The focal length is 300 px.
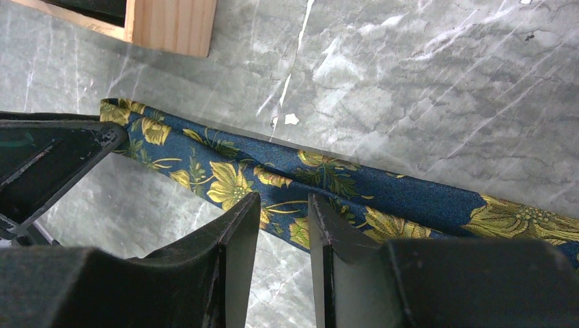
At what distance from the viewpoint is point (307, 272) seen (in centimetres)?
16.8

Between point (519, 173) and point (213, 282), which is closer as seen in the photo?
point (213, 282)

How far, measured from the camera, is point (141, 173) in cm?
23.7

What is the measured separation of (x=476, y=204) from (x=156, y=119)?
194 mm

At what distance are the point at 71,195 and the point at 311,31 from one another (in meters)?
0.31

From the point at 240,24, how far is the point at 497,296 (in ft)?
0.56

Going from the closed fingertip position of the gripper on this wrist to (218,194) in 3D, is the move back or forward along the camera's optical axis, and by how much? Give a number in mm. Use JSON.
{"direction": "forward", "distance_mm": 25}

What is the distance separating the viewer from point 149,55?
8.28 inches

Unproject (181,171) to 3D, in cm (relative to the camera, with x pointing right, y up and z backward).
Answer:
(-7.2, -0.6, -18.8)

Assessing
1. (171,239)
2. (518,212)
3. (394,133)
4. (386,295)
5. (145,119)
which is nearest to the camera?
(386,295)

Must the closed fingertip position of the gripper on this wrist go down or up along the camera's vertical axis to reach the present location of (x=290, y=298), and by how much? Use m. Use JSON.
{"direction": "down", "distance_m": 0.063}

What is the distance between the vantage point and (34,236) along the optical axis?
36.5cm

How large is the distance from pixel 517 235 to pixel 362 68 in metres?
0.09

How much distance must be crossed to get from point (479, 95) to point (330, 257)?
0.295 ft

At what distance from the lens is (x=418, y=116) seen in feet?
0.41

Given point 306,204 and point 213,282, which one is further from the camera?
point 306,204

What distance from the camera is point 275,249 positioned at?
0.18 m

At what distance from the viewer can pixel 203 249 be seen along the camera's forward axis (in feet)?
0.25

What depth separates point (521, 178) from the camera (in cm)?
11.0

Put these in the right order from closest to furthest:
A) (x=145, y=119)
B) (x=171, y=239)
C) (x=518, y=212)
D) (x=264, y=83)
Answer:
(x=518, y=212), (x=264, y=83), (x=145, y=119), (x=171, y=239)

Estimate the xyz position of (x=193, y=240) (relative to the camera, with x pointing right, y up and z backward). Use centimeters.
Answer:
(-2.9, -2.2, -8.5)

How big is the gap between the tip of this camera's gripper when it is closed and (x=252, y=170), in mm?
24

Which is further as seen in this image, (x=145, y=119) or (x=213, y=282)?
(x=145, y=119)

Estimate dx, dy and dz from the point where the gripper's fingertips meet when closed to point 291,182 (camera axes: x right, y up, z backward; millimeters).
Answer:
(4, 9, -1)

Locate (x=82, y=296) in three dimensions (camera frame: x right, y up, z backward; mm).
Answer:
(-23, -15, -32)

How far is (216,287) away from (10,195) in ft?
0.58

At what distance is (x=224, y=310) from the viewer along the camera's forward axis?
0.08 metres
